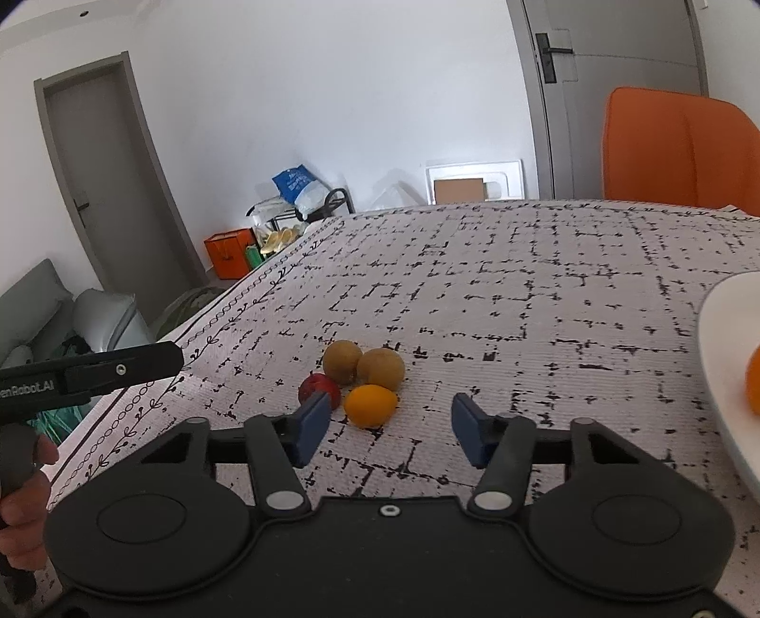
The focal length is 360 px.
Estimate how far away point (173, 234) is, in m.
2.252
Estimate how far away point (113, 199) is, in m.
1.800
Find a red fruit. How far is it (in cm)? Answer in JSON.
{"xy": [318, 381], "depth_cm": 20.4}
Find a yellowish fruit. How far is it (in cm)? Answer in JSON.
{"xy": [370, 404], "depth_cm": 18.3}
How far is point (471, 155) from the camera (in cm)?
151.4
